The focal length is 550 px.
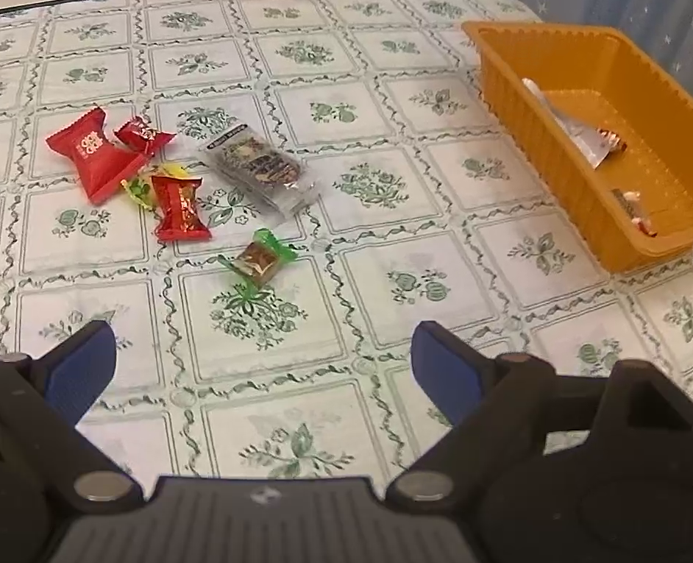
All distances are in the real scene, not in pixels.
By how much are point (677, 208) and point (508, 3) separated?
1.169 ft

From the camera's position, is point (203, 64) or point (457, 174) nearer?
point (457, 174)

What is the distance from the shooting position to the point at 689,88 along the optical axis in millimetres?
1065

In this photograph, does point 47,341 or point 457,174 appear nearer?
point 47,341

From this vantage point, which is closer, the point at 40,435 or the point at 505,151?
the point at 40,435

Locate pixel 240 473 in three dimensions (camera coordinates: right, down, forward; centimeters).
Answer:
(-4.9, 9.7, 25.9)

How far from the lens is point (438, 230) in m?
0.373

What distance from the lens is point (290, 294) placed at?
326 millimetres

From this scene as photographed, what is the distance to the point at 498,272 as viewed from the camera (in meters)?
0.359

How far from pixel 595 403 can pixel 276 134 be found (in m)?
0.359

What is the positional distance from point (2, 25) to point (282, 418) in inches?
19.83

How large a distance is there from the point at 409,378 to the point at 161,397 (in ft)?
0.441

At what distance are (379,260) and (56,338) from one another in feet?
0.661

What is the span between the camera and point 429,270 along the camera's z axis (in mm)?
353

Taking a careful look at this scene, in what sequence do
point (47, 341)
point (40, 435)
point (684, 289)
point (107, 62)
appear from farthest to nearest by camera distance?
point (107, 62) > point (684, 289) > point (47, 341) > point (40, 435)

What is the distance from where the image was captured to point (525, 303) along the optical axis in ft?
1.139

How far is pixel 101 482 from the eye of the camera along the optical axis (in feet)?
0.203

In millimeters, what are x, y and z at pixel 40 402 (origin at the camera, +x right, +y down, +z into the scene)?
(-48, 21, 77)

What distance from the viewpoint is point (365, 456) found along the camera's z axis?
10.78 inches

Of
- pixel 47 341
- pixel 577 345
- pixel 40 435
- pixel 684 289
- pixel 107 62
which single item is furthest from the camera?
pixel 107 62

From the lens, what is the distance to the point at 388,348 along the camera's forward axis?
31.5 centimetres

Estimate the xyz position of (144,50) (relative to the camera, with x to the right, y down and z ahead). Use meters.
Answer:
(-0.184, -0.211, 0.450)

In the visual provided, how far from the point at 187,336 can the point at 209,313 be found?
1.9cm
